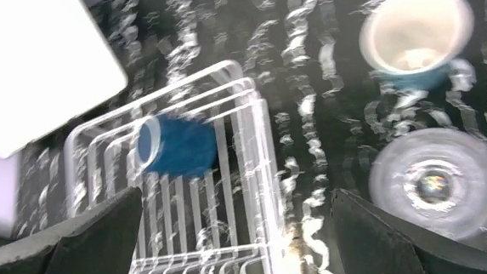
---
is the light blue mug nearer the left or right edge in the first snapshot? right
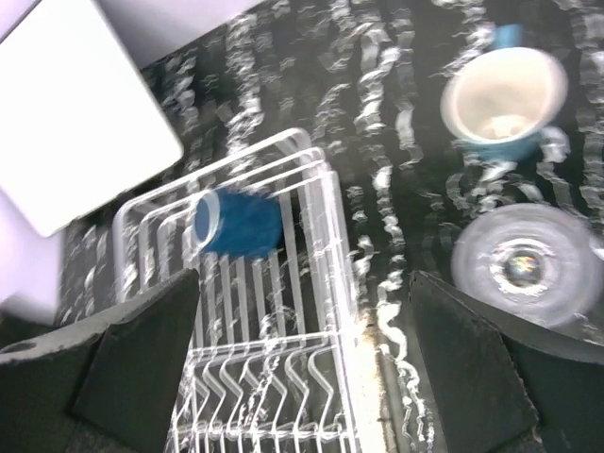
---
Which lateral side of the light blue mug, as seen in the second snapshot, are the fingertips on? left
